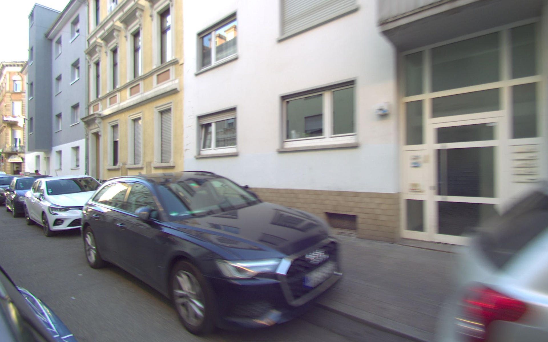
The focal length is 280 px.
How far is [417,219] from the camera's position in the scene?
17.4ft

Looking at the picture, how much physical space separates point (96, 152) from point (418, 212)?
17.0 m

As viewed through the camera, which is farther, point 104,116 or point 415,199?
point 104,116

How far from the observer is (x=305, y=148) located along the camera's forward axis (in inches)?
254

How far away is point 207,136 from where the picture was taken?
9.63m

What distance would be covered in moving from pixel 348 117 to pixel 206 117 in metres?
5.55

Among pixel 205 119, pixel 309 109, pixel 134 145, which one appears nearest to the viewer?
pixel 205 119

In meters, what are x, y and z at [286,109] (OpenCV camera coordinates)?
(0.41, -1.47, 7.05)

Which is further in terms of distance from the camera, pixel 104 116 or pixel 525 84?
pixel 104 116

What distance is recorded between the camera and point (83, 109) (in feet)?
56.2

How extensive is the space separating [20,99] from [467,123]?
52619mm

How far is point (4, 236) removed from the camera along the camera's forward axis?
23.5ft

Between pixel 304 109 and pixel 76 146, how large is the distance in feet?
51.5

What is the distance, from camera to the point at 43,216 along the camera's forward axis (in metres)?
7.14

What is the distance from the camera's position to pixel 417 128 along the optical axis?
532cm

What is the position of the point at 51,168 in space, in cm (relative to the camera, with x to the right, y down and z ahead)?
(-1698, -12, 2213)

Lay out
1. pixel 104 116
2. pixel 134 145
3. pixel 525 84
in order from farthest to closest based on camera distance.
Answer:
pixel 104 116 → pixel 134 145 → pixel 525 84

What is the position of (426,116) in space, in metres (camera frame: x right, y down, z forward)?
(3.21, -1.06, 5.81)

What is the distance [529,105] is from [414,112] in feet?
5.55

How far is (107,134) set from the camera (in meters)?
14.7

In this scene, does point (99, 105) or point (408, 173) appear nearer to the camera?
point (408, 173)

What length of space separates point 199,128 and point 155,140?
2866mm

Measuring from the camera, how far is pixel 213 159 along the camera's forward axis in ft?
28.8
